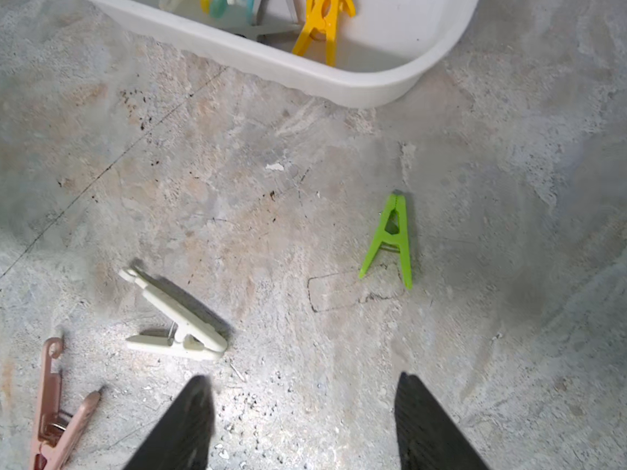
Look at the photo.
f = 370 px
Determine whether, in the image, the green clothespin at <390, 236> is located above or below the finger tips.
above
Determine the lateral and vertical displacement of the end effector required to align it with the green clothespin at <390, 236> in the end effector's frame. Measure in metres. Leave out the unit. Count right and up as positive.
+0.052, -0.028
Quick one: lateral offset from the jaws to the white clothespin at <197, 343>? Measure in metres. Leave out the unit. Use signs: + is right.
-0.059
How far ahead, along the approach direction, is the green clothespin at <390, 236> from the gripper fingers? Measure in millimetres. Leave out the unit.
113
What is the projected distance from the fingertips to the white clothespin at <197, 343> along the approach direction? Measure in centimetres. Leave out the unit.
9.2
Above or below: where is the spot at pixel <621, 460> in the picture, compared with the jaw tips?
below
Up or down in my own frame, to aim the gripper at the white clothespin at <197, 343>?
down
